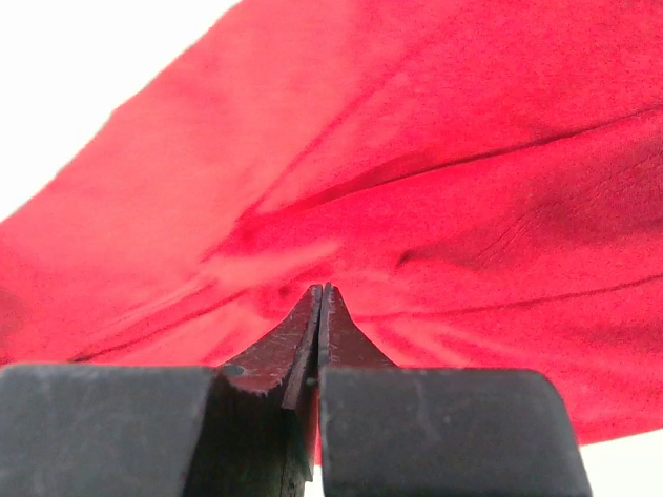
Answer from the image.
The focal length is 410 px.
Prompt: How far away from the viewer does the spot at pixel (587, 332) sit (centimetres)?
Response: 17.6 centimetres

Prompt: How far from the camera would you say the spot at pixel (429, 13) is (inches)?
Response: 6.0 inches

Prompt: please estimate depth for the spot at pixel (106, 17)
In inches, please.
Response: 8.4 inches

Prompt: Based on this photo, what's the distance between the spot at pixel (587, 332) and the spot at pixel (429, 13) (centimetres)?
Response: 14.7 centimetres

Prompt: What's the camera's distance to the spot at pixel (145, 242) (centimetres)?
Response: 26.0 centimetres

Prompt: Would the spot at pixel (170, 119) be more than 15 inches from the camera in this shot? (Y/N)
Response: N

